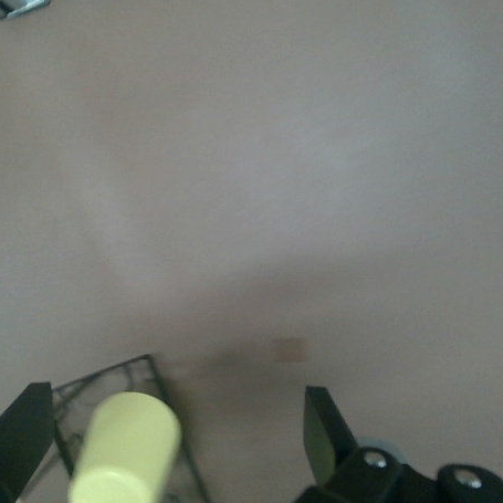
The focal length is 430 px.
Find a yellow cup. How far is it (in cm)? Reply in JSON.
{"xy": [133, 437], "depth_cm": 27.0}
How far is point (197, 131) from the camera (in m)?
0.425
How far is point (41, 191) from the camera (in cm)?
45.2
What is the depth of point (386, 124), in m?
0.398
